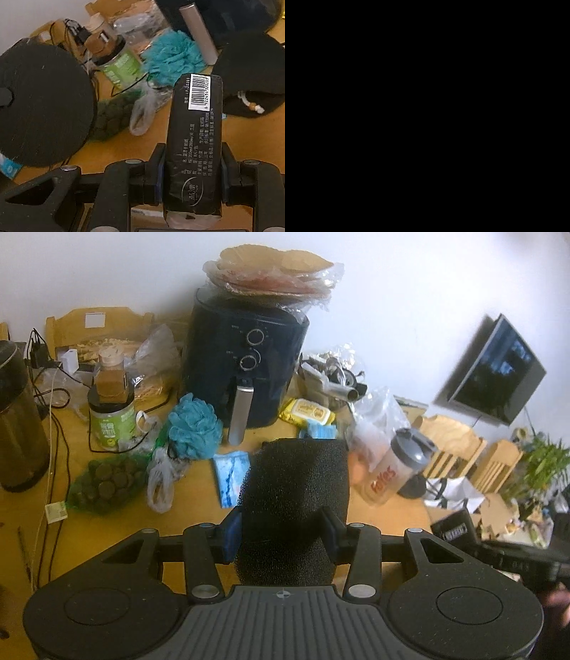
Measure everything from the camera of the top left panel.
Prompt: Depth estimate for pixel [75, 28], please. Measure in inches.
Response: 40.1 inches

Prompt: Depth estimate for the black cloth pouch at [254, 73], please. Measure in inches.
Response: 14.9 inches

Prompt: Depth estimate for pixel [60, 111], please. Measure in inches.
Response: 10.6 inches

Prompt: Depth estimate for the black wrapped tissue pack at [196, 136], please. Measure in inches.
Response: 5.0 inches

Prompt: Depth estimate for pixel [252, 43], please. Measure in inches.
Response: 15.2 inches

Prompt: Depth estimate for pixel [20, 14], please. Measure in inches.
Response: 54.9 inches

